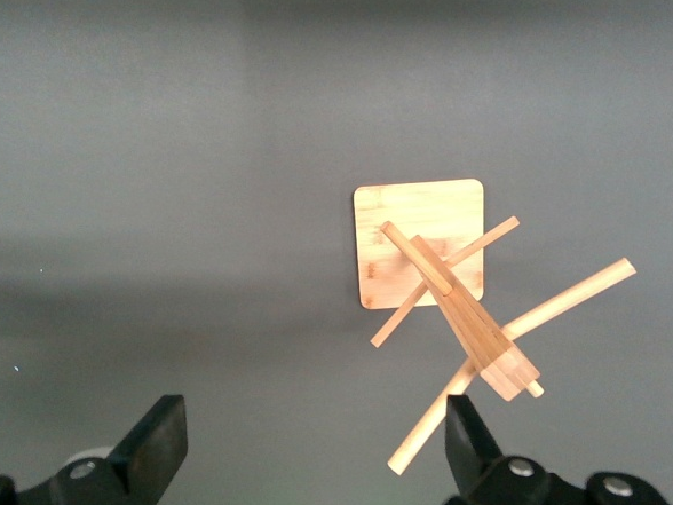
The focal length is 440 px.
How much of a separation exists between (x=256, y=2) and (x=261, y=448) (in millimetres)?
590

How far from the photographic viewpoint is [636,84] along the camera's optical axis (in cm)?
52.8

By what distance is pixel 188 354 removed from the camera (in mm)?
610

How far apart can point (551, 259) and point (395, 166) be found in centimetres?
23.8

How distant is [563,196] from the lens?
0.56 m

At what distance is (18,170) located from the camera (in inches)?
22.06

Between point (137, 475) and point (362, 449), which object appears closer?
point (137, 475)

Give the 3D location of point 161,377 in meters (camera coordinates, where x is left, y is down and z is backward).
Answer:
(0.245, 0.175, -0.618)

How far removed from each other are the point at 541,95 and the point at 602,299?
0.28m

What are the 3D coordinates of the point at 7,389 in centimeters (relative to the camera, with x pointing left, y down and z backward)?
(46.9, 19.6, -62.5)

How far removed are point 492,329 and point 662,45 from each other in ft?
1.57

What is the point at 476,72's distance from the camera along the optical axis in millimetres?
528

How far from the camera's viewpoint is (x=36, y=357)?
0.61 m

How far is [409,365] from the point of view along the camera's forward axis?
61.0 centimetres

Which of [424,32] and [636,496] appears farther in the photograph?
[424,32]

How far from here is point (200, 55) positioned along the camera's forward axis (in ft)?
1.73

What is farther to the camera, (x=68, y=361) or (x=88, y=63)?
(x=68, y=361)

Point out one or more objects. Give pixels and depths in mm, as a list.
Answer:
- wooden rack (453,304): 330 mm
